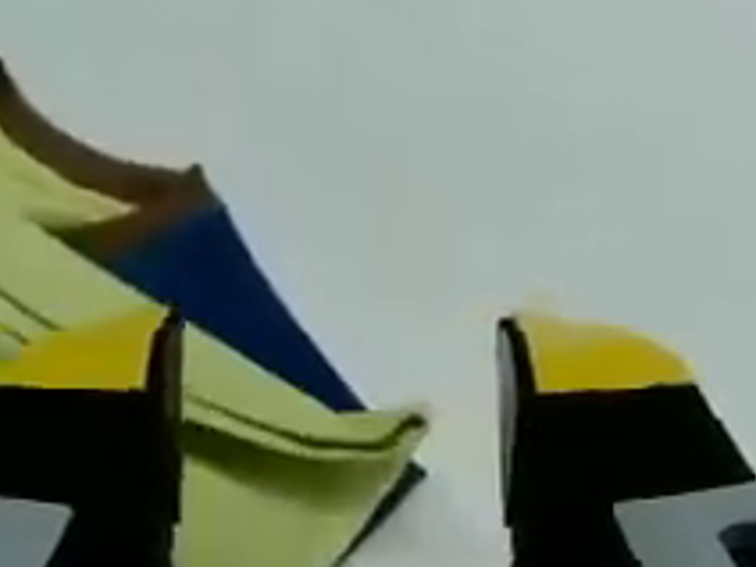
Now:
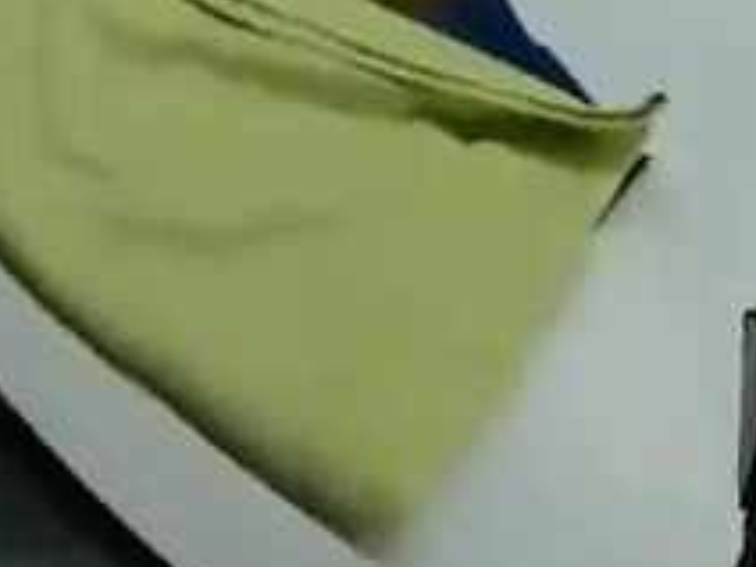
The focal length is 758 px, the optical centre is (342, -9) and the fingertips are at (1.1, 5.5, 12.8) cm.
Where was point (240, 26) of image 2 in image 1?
out of view
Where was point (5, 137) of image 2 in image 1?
out of view
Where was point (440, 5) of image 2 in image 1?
[149, 241]
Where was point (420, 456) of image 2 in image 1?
out of view
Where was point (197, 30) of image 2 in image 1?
out of view
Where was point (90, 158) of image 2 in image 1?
out of view
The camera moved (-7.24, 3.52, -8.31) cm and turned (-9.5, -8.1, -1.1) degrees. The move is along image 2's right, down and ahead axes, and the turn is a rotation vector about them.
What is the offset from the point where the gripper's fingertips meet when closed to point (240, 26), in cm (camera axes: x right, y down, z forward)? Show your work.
Same point in image 1: out of view, so can't triangulate
Depth by eye ≈ 32.6 cm
Right of the camera = (x - centre x) * depth / focal length = (240 - 342) * 32.6 / 758 = -4.4 cm
Down from the camera = (y - centre y) * depth / focal length = (26 - (-9)) * 32.6 / 758 = 1.5 cm
From the fingertips = (right, down, depth) - fingertips = (-4.4, 1.5, 32.6) - (1.1, 5.5, 12.8) = (-5.5, -4.0, 19.8) cm
Between the fingers? no
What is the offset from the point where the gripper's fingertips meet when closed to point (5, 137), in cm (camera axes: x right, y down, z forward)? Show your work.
Same point in image 1: out of view, so can't triangulate
Depth by eye ≈ 28.9 cm
Right of the camera ≈ -14.0 cm
Down from the camera ≈ 6.1 cm
From the fingertips = (right, down, depth) - fingertips = (-14.0, 6.1, 28.9) - (1.1, 5.5, 12.8) = (-15.1, 0.6, 16.1) cm
Between the fingers? no
